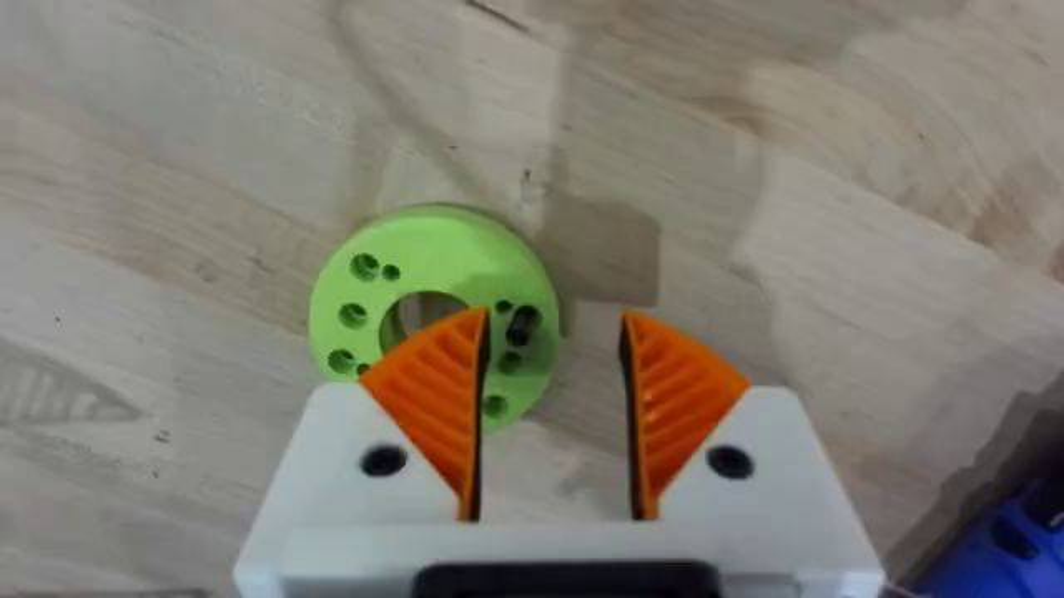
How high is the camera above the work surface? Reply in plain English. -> The lens's height over the work surface is 20.9 cm.
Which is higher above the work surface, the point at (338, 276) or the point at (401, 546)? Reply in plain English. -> Of the point at (338, 276) and the point at (401, 546), the point at (401, 546) is higher.
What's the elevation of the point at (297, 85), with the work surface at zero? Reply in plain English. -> The point at (297, 85) is 0.0 cm above the work surface.
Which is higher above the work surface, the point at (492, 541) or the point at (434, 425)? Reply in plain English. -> The one that's higher is the point at (492, 541).
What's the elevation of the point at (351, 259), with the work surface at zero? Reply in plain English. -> Relative to the work surface, the height of the point at (351, 259) is 2.0 cm.
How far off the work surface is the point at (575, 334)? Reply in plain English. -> The point at (575, 334) is 0.0 cm above the work surface.
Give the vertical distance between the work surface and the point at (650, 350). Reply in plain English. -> Relative to the work surface, the height of the point at (650, 350) is 8.4 cm.
